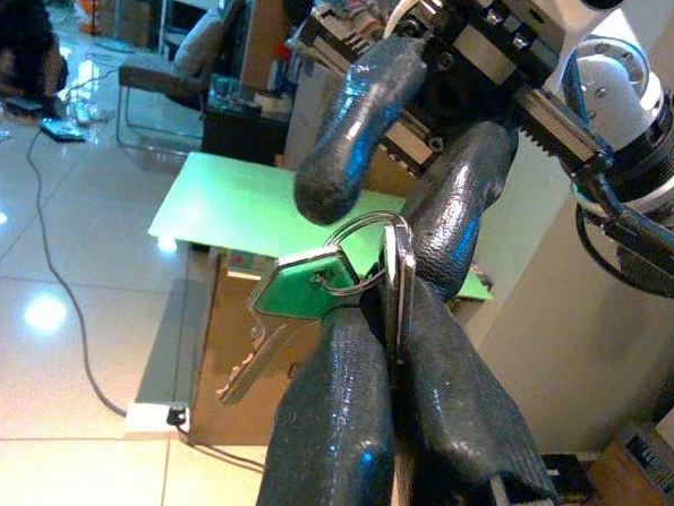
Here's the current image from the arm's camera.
Q: Camera-to-point (666, 255) range?
A: 165 mm
Q: am i right that point (485, 203) is further from camera than point (483, 67)
A: no
Q: From where this photo was taken, how far away is point (219, 456)?
A: 977 mm
Q: Report the depth value at point (269, 470).
A: 63 mm
Q: Along the viewing direction, how far away is point (257, 358)?
A: 119 mm
Q: i need the depth for point (512, 277)
A: 869 mm
